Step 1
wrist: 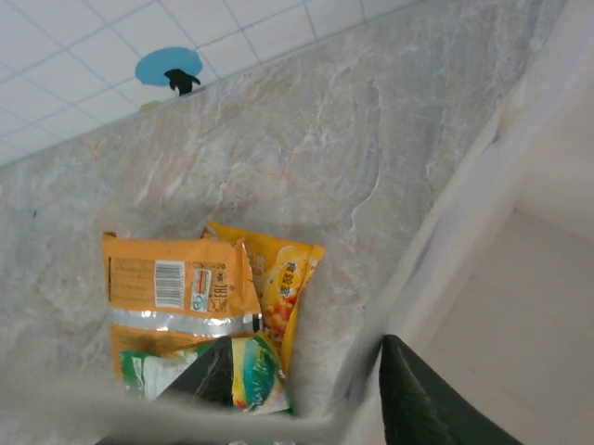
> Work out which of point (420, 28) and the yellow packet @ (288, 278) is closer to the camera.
The yellow packet @ (288, 278).
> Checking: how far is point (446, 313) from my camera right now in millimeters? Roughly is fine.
Approx. 308 millimeters.
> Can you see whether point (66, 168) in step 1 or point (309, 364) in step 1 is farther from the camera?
Point (66, 168) in step 1.
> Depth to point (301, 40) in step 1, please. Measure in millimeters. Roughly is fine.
Approx. 449 millimeters.
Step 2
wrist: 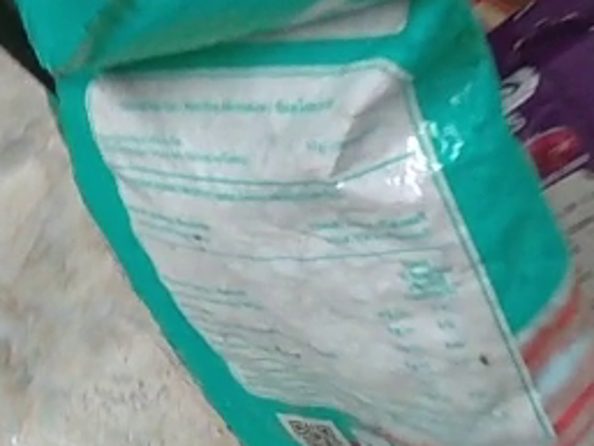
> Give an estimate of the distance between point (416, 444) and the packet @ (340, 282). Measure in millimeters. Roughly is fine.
Approx. 27 millimeters.
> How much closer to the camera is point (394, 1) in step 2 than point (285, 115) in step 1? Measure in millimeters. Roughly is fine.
330 millimeters.
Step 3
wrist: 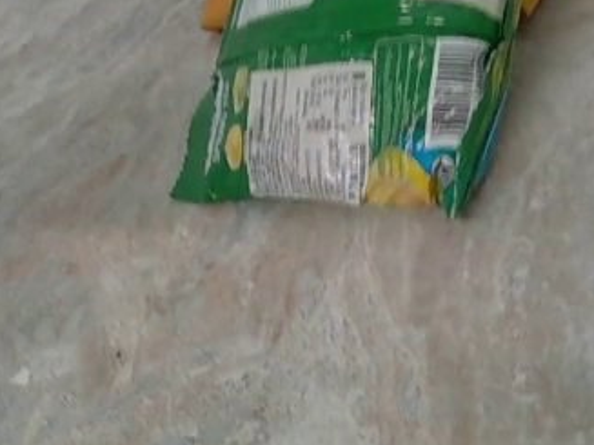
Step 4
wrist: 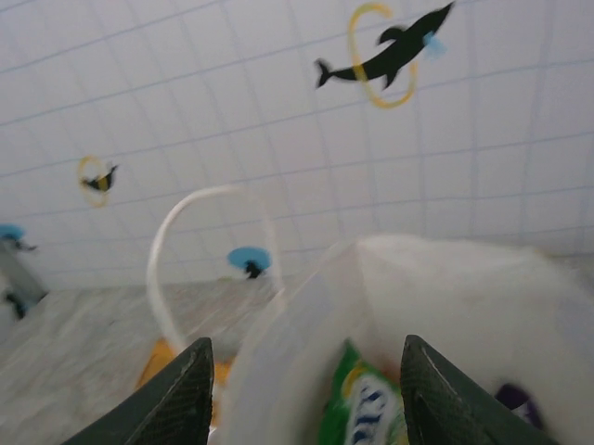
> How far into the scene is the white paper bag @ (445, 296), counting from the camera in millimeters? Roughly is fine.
Approx. 258 millimeters.
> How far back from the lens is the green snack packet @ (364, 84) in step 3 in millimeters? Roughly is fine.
Approx. 247 millimeters.
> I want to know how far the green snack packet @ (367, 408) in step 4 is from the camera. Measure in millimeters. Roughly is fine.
Approx. 273 millimeters.
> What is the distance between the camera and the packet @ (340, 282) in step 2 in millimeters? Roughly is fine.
Approx. 102 millimeters.
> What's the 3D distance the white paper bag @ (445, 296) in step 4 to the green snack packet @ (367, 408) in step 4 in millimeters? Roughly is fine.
Approx. 104 millimeters.
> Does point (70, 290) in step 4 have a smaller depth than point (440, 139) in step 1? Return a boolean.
False
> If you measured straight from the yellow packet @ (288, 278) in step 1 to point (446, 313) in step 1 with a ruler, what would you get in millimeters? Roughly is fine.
Approx. 140 millimeters.
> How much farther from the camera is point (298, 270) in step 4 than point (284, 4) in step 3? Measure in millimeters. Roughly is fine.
417 millimeters.
